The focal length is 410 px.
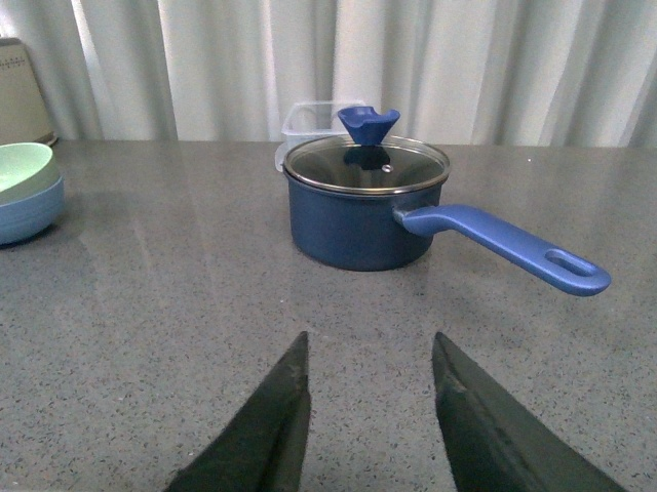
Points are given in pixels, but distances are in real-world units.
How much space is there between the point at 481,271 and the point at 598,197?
0.293m

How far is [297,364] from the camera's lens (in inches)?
3.37

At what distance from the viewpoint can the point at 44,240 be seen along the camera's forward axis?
45.2 cm

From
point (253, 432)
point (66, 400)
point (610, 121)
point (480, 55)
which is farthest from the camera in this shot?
point (610, 121)

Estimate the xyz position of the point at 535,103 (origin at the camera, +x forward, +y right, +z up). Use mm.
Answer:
(742, 378, 271)

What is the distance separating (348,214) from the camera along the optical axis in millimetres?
364

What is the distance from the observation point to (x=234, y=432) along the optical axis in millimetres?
67

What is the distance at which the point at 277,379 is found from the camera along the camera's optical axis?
8.0 cm

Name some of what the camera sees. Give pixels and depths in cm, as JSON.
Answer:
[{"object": "pot", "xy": [364, 214], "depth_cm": 36.1}]

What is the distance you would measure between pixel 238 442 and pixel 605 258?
1.547 ft

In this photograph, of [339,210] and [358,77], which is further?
[358,77]

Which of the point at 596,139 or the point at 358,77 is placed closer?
the point at 358,77

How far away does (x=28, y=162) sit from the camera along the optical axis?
1.630ft

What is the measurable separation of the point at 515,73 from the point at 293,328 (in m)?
0.670

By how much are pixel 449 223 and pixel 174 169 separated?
0.503 metres

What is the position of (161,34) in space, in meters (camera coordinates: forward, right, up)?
(0.700, -0.289, 0.375)

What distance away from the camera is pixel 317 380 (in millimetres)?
283

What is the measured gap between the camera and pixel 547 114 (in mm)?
741
